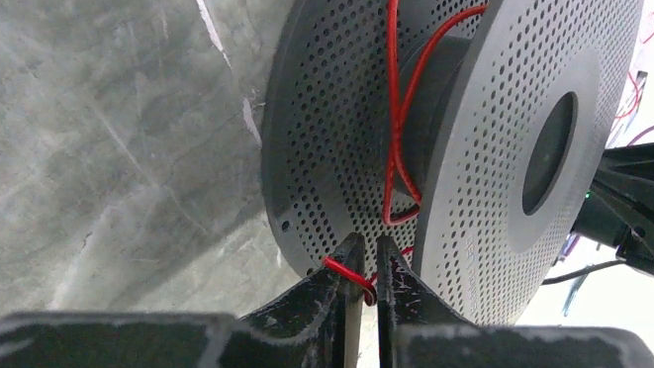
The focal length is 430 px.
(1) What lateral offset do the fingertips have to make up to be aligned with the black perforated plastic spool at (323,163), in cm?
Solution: left by 1.9 centimetres
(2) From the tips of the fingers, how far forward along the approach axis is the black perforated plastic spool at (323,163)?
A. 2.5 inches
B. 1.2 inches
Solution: B. 1.2 inches
